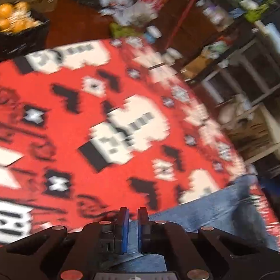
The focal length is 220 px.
The depth of the point at (205, 10) minus the depth of the red cloth near (21, 140) comes out to 126.6 cm.
As far as I can tell, the point at (87, 138) is 20.9 cm from the camera.
The actual distance between the red cloth near (21, 140) and the point at (66, 266) is close to 13.7 cm.
The distance from the camera to the point at (66, 266) is 6.0 cm.
Ranking the point at (149, 260) and the point at (28, 28) by depth, the farther comes out as the point at (28, 28).
